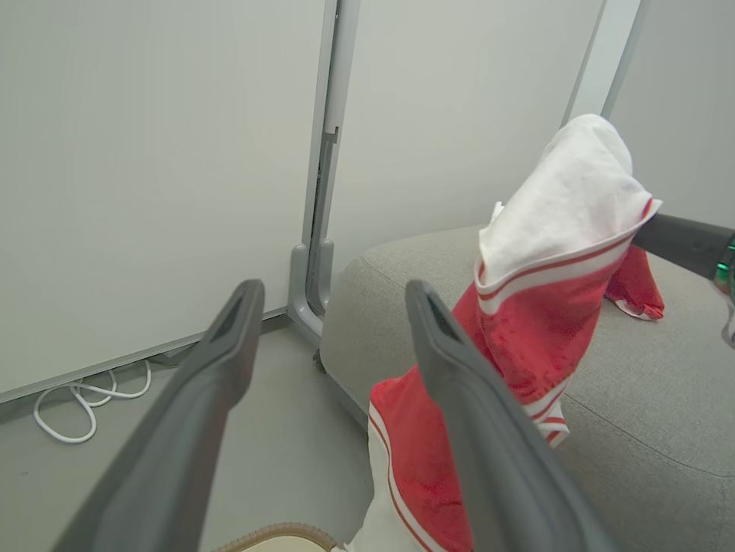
I'd like the distance from the camera to the point at (x=249, y=25). [cm]
=> about 57.6 centimetres
Would you say the point at (x=107, y=415) sits under 160 centimetres away from the camera? Write 1 for yes and 0 for no.
=> 1
Is the point at (x=300, y=443) at less than 27 centimetres from the camera? Write 1 for yes and 0 for no.
=> 0
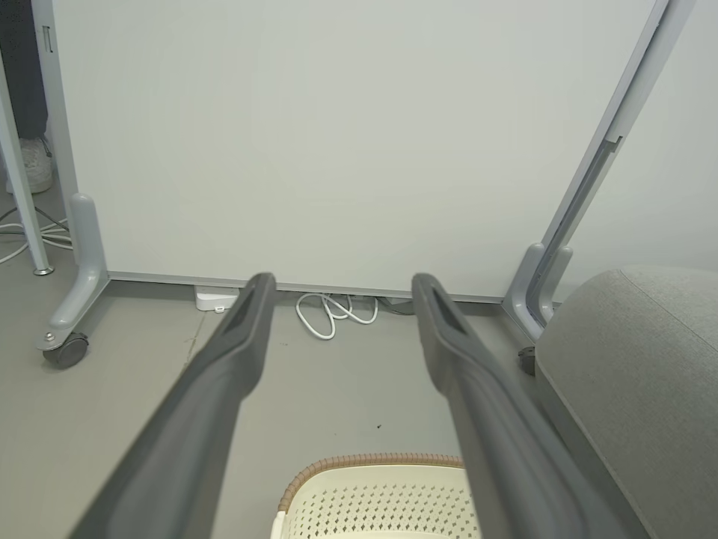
I'd like the distance from the camera to the point at (x=157, y=269). [cm]
=> about 74.5 centimetres
Would you say the point at (x=609, y=248) sits under 42 centimetres away from the camera? Write 1 for yes and 0 for no.
=> 0
Is the point at (x=18, y=367) at less than 90 centimetres from the camera? Write 1 for yes and 0 for no.
=> 1
